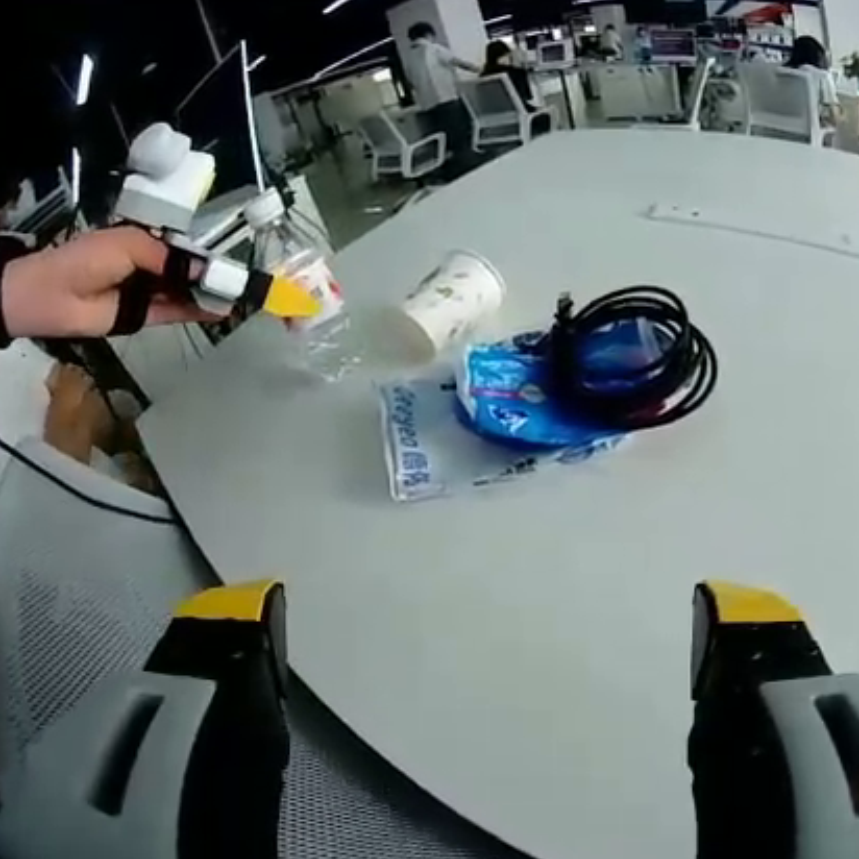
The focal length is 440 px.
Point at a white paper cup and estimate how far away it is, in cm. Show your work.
Pixel: (459, 295)
Edges: (414, 340), (490, 265)
Span in the image = √((490 − 414)² + (340 − 265)²) = 107 px
Physical span ≈ 8.8 cm
Depth = focal length × physical span ÷ span in the image = 440 × 8.8 ÷ 107 = 36.2 cm
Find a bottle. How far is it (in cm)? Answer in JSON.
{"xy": [286, 249], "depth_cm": 31.1}
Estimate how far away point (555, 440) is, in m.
0.243
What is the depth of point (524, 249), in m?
0.490
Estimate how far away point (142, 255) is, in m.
0.222
